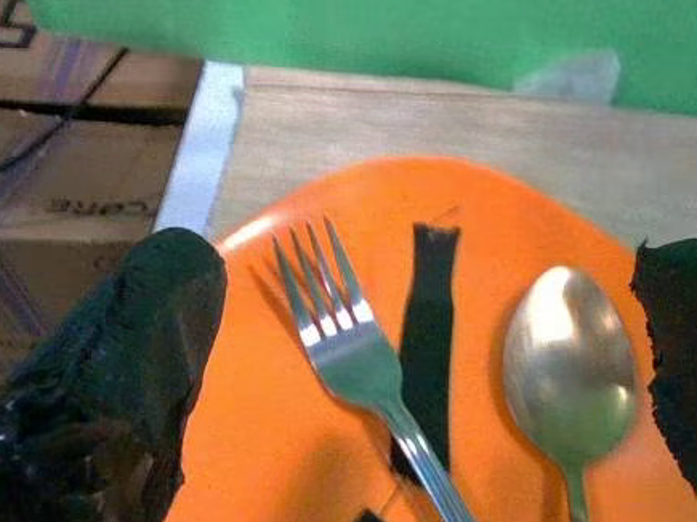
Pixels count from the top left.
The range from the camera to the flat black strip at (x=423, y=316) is twenty-two centimetres.
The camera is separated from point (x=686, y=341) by nine centimetres.
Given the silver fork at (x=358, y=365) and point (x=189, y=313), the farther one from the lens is the silver fork at (x=358, y=365).
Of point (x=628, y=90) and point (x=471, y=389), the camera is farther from point (x=628, y=90).
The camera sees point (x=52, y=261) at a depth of forty-eight centimetres.
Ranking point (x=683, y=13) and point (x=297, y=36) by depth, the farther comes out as point (x=297, y=36).
